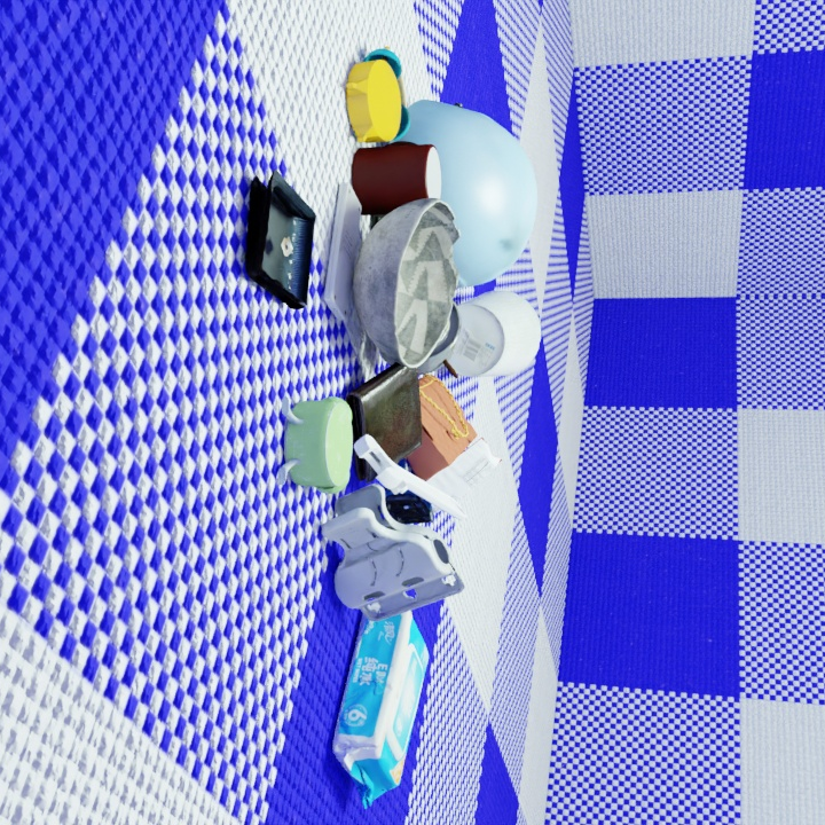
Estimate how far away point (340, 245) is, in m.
1.081
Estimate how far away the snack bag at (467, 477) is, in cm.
142.1
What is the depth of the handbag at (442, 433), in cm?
133.0
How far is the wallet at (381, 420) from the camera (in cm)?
116.3
